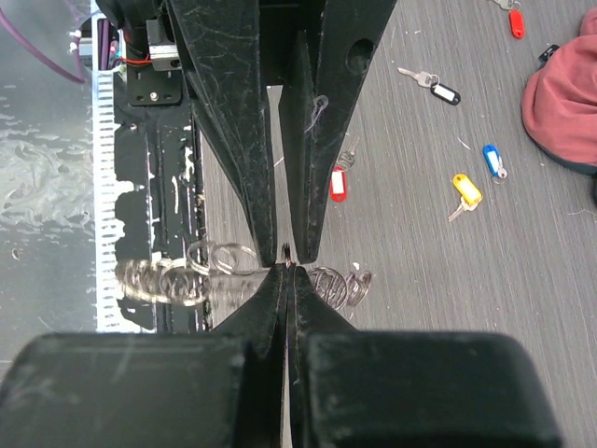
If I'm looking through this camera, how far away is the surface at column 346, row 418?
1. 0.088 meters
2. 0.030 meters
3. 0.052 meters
2.
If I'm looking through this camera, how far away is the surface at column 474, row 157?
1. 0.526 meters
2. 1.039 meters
1.
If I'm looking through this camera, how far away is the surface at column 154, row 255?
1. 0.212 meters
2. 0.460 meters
2.
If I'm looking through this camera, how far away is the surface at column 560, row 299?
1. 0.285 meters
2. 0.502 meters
2.
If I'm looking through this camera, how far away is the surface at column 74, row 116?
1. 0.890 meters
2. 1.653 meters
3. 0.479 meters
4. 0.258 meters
3.
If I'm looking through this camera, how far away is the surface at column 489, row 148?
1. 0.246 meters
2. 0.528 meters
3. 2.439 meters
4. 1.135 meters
2.
